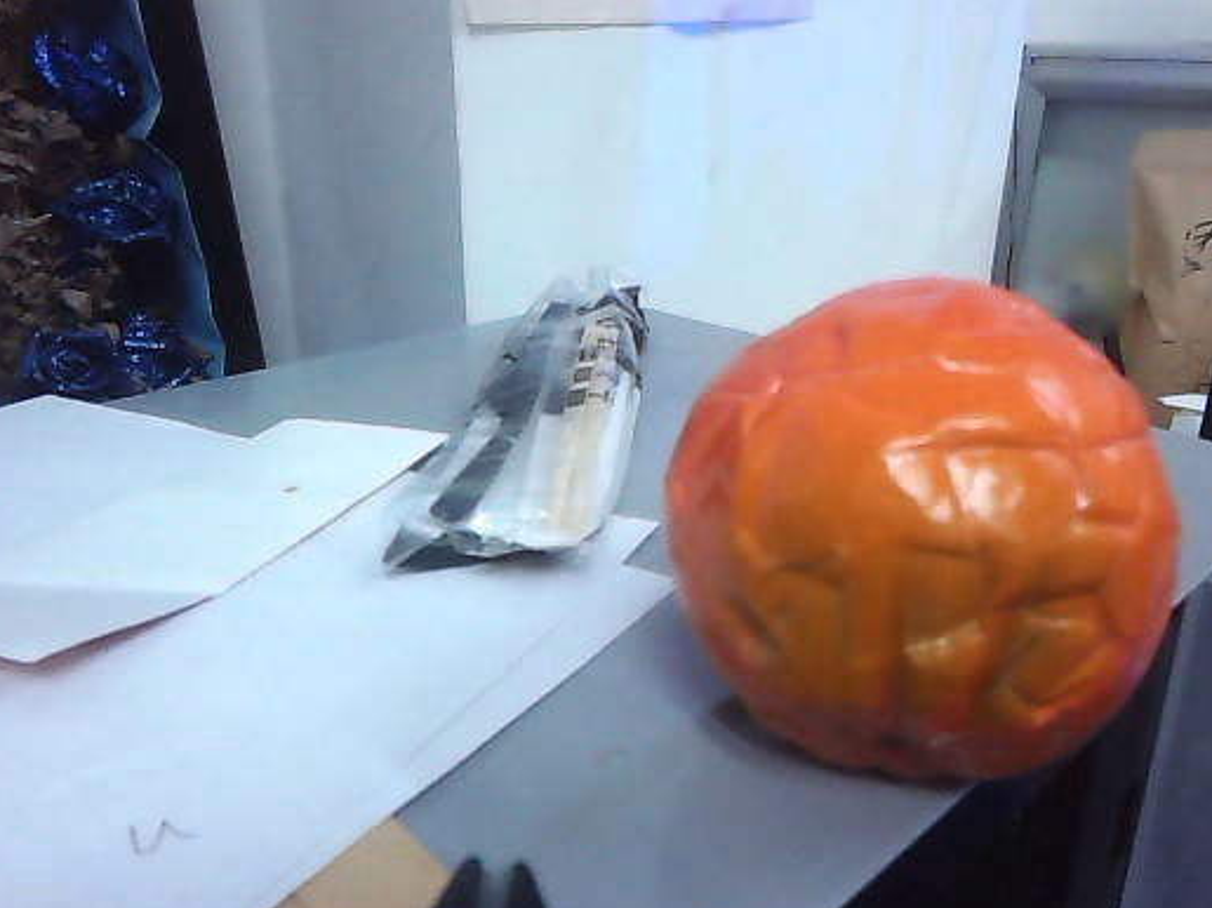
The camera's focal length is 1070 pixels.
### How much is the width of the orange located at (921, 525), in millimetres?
Just about 70 millimetres.

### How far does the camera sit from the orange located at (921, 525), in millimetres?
About 136 millimetres from the camera.

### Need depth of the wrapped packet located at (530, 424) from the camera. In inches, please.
About 11.7 inches from the camera.

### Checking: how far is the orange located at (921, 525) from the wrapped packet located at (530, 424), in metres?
0.173 metres or so.

